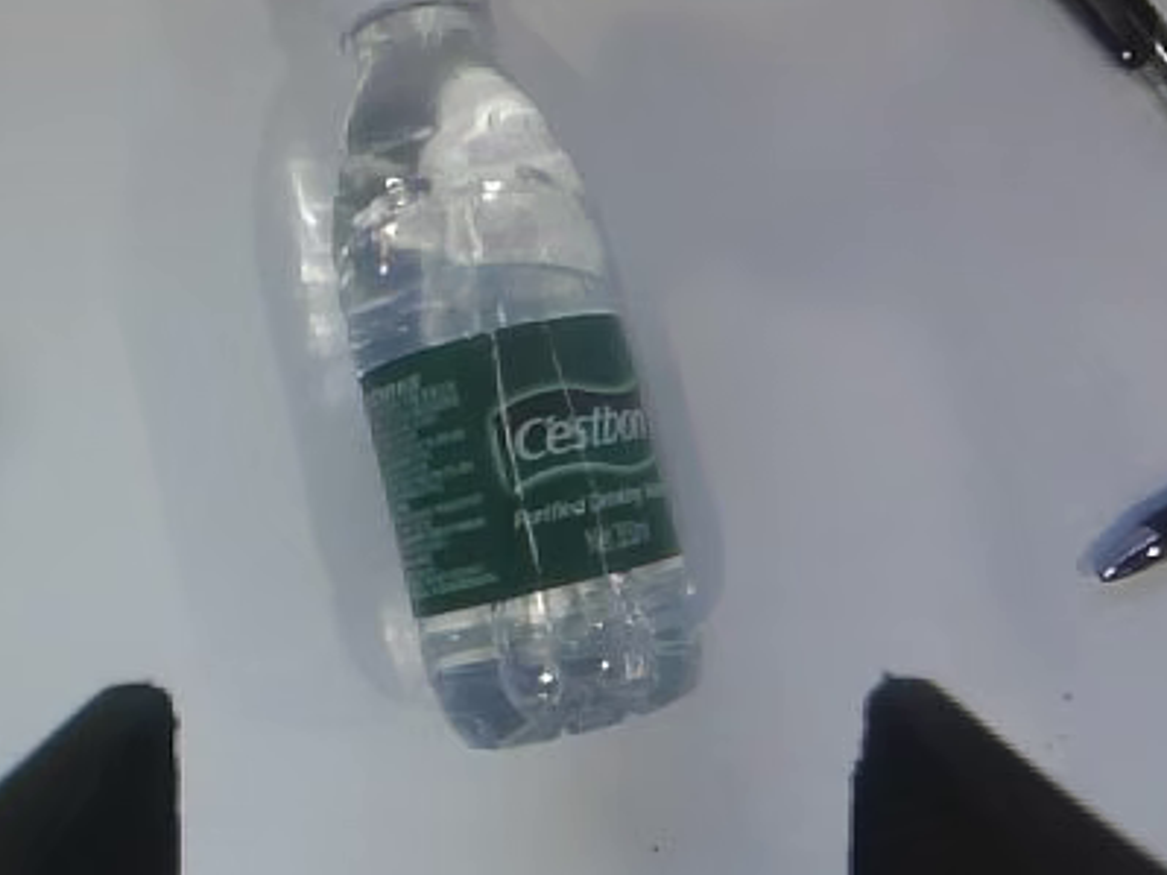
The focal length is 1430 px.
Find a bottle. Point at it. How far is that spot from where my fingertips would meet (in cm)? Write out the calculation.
Where the fingertips would meet: at (519, 785), depth: about 12.0 cm
Bottle: at (501, 393), depth: about 28.7 cm
Forward = object depth - fingertip depth = 28.7 - 12.0 = 16.7 cm
Right of the fingertips: about 0.0 cm
Down from the fingertips: about -3.4 cm
Straight-line distance = sqrt(forward^2 + right^2 + down^2) = sqrt(16.7^2 + 0.0^2 + (-3.4)^2) = 17.0 cm
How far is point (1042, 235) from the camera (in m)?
0.360
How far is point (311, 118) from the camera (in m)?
0.348
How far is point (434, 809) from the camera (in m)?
0.334
